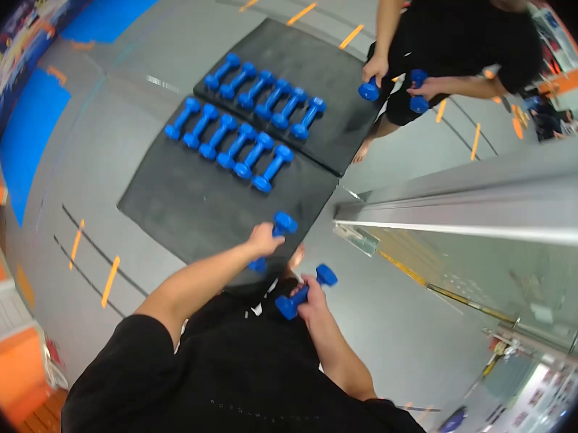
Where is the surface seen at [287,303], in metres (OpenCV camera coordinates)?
(-0.004, 0.227, 0.551)

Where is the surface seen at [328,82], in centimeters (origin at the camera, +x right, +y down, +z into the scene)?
(17.9, -59.6, 84.6)

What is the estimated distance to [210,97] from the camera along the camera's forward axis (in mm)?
810

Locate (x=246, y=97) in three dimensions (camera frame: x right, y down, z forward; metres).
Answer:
(-0.163, -0.468, 0.767)

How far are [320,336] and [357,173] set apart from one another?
3.897 ft

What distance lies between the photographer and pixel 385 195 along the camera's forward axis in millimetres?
838

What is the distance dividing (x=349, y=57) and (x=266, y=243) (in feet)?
3.172

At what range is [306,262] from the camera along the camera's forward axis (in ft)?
5.816

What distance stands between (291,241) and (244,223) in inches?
7.38

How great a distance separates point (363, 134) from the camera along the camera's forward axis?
84.8 centimetres

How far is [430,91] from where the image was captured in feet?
1.849

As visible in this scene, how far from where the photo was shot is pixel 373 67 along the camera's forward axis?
1.858 feet

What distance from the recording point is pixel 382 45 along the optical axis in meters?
0.503

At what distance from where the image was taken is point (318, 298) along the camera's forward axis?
0.508 meters

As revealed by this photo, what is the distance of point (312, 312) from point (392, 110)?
96.2 cm

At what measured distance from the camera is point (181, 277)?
34.8 centimetres
